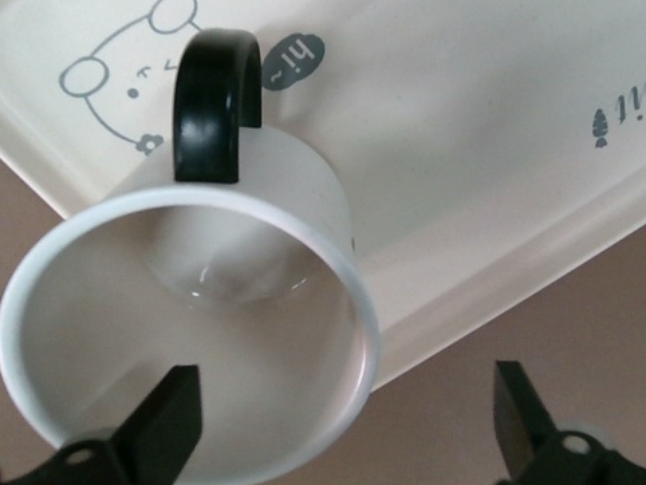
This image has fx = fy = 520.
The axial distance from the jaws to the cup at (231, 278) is 5.4 cm.
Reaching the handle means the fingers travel 3.0 cm to the left, 9.0 cm up and 2.7 cm back.
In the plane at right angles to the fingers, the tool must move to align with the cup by 5.3 cm to the left and 1.7 cm up.
